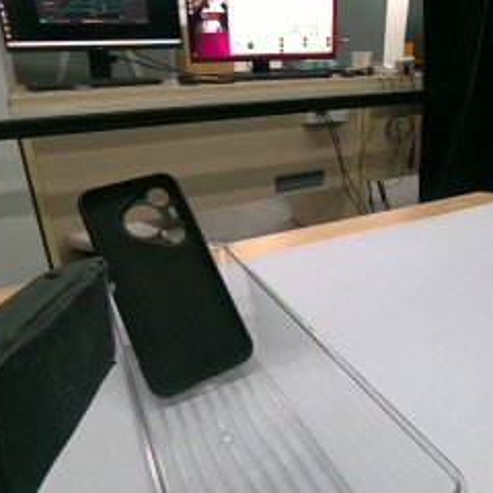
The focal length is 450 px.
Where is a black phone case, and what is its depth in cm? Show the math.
Location: (177, 307)
Opposite edges: (122, 183), (205, 377)
Size in the image = √((205 - 122)² + (377 - 183)²) = 211 px
Physical size ≈ 16.4 cm
Distance = focal length · physical size / size in the image = 450 · 16.4 / 211 = 35.0 cm
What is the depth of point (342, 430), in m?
0.24
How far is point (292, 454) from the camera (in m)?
0.26
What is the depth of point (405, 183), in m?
1.93
